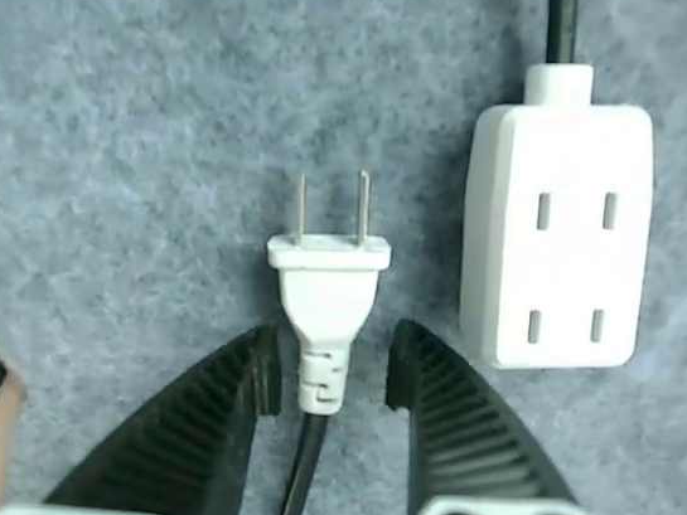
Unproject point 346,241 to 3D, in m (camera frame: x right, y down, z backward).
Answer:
(0.001, -0.004, -0.131)

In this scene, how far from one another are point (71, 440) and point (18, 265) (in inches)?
1.83

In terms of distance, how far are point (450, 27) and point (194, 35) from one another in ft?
0.188

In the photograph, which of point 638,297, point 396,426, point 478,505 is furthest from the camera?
point 396,426

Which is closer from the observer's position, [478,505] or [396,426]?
[478,505]

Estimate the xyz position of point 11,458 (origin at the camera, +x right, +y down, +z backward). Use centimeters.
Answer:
(-8.5, 5.1, -14.7)

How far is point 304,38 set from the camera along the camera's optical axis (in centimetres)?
12.7

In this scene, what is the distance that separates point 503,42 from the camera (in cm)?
12.8

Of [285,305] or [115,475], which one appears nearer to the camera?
[115,475]

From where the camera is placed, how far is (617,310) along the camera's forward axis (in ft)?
0.384

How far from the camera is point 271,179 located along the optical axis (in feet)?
0.435

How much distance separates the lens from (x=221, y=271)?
0.137 m

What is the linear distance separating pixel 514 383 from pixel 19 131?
13.2cm

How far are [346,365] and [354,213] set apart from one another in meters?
0.036

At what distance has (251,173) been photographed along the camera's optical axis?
5.20 inches

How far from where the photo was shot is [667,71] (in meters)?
0.130

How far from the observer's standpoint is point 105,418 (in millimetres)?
145

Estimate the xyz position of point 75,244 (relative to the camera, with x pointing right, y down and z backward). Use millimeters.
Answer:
(-63, -3, -134)

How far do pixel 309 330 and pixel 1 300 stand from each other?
0.245 ft

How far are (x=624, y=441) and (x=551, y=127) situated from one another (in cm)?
8.8

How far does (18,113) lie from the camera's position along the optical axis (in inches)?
5.03

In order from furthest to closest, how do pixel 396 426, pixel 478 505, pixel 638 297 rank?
pixel 396 426 → pixel 638 297 → pixel 478 505

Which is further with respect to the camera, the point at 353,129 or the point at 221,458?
the point at 353,129
